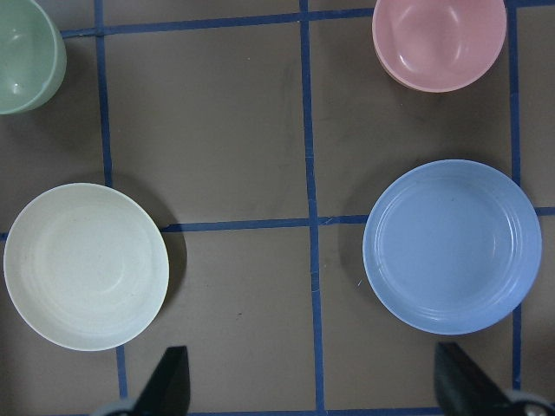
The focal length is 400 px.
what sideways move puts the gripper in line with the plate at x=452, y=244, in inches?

right 7.5

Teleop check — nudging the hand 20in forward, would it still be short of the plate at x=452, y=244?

no

